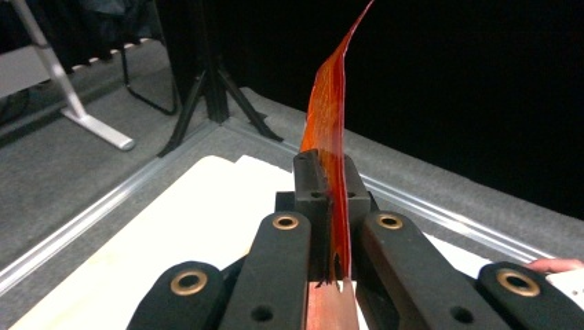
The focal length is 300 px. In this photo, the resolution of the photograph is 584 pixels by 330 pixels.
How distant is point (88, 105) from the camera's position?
1653 millimetres

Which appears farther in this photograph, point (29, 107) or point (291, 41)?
point (29, 107)

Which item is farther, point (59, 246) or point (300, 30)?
point (300, 30)

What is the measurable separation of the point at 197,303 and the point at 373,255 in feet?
0.126

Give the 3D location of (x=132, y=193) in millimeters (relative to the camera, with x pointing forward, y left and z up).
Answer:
(1238, 662, -116)

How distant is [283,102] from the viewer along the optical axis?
1.578m

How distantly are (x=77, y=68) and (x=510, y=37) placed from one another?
230.5 centimetres

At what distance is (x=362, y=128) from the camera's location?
139.5 cm

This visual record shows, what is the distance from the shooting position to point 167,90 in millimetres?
1794

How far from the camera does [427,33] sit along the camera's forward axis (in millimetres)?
1004

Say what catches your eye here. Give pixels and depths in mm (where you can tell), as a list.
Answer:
- metal rail [84, 222]: 1110 mm
- bag [328, 131]

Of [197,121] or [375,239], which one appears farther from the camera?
[197,121]

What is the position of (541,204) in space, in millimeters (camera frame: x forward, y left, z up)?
(1196, -1007, -157)

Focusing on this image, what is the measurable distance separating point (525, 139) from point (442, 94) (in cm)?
33.0

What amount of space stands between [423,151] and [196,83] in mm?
1063

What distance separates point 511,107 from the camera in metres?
1.017

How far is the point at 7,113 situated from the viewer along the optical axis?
1.554 metres

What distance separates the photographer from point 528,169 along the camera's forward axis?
1.132 metres
